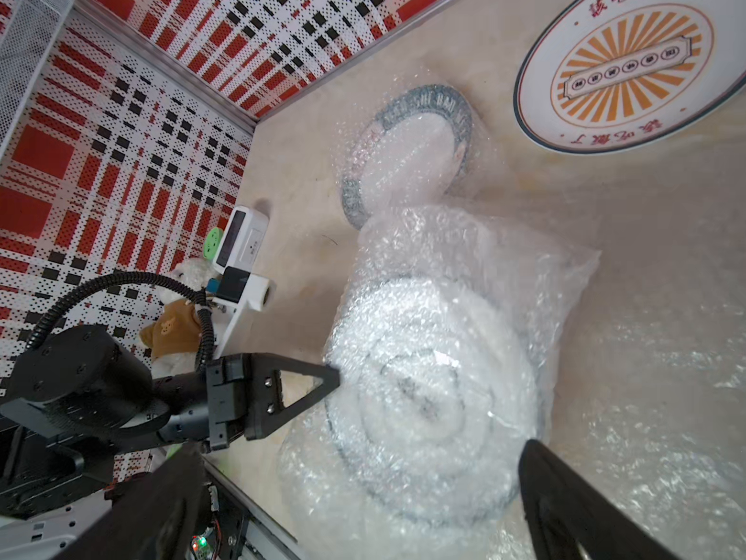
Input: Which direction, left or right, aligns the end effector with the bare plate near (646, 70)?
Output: Right
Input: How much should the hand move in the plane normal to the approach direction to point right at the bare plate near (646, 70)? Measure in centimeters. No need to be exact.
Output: Right 25 cm, then up 12 cm
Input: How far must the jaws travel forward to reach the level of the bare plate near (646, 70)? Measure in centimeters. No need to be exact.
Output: 27 cm
